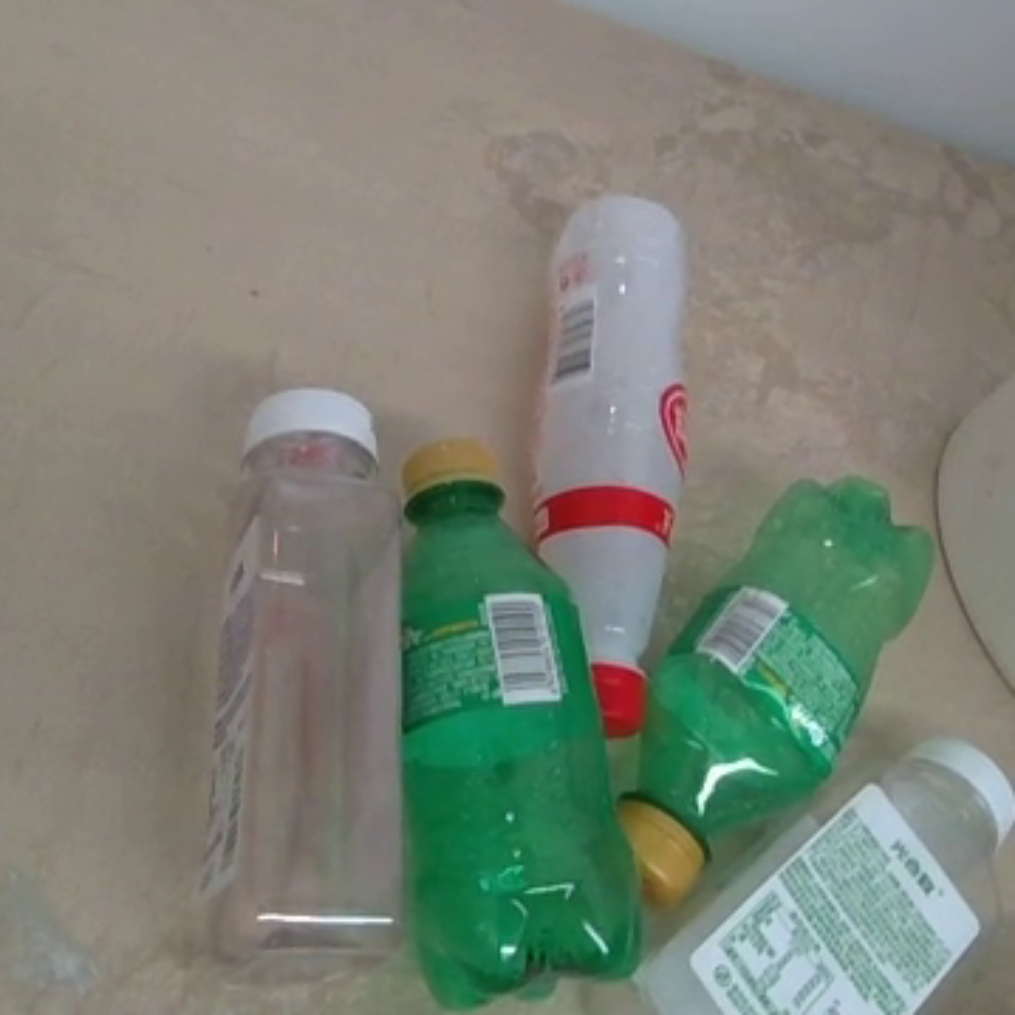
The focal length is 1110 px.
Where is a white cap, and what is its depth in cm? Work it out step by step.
Pixel: (292, 411)
Opposite edges: (250, 422), (372, 424)
Size in pixels = √((372 − 250)² + (424 − 422)²) = 122 px
True size ≈ 3.6 cm
Depth = focal length × true size / size in pixels = 1110 × 3.6 / 122 = 32.8 cm
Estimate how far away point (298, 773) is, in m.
0.259
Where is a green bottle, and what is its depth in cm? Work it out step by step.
Pixel: (759, 688)
Opposite edges: (677, 637), (841, 742)
Size in pixels = √((841 − 677)² + (742 − 637)²) = 195 px
True size ≈ 5.9 cm
Depth = focal length × true size / size in pixels = 1110 × 5.9 / 195 = 33.6 cm
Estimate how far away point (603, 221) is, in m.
0.431
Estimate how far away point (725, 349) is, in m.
0.501
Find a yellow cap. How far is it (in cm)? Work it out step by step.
Pixel: (671, 858)
Opposite edges: (652, 808), (681, 896)
Size in pixels = √((681 − 652)² + (896 − 808)²) = 93 px
True size ≈ 2.5 cm
Depth = focal length × true size / size in pixels = 1110 × 2.5 / 93 = 29.8 cm
